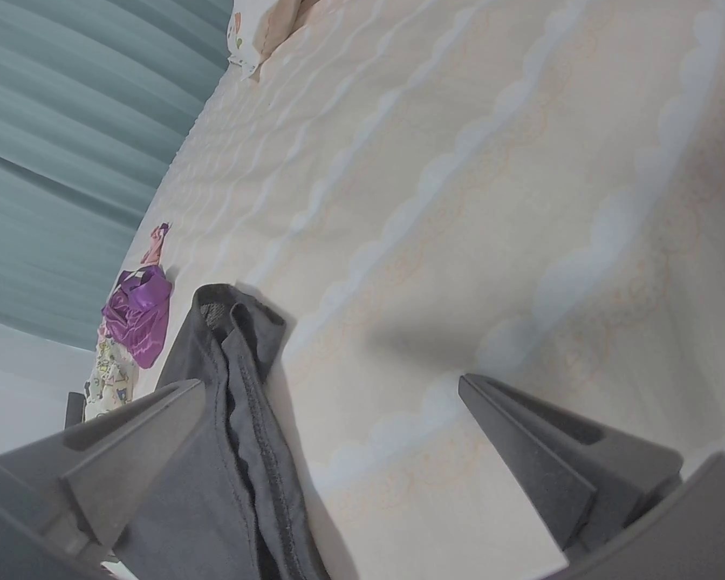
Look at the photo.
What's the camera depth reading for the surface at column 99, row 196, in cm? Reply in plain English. Somewhere near 113.7 cm.
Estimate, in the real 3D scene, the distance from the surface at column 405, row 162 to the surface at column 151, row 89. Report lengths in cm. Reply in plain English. Somewhere around 157.2 cm.
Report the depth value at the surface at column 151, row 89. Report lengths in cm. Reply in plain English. About 90.6 cm.
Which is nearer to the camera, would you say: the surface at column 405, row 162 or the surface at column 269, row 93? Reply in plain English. The surface at column 405, row 162.
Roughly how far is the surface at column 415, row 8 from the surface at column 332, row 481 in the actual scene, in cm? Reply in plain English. Just about 34.4 cm.
